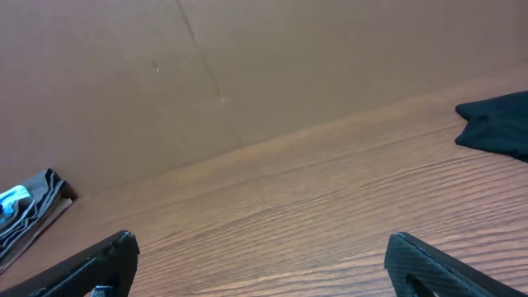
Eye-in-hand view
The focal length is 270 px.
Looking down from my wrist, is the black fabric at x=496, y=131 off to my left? no
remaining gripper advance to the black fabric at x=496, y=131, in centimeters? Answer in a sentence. The fingertips would draw even with the black fabric at x=496, y=131 after a forward move of 27.7 cm.
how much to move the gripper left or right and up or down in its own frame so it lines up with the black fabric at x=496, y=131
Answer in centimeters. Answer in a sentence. To line the gripper up with the black fabric at x=496, y=131 in its own frame, it should move 32.6 cm to the right and 6.3 cm down.
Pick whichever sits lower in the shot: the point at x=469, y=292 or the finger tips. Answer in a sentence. The point at x=469, y=292 is lower in the shot.
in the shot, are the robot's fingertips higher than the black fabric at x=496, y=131 No.
